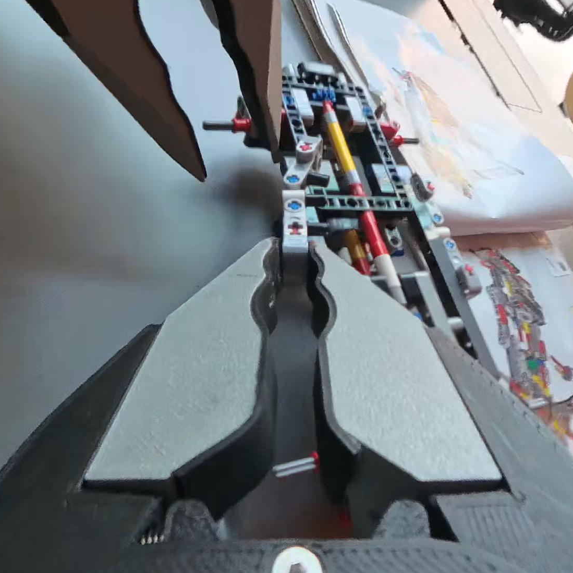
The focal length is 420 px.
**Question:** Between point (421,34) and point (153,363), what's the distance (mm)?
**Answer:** About 493 millimetres.

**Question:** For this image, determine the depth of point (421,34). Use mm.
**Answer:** Approximately 448 millimetres.

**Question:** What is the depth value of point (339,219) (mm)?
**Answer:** 192 millimetres from the camera.

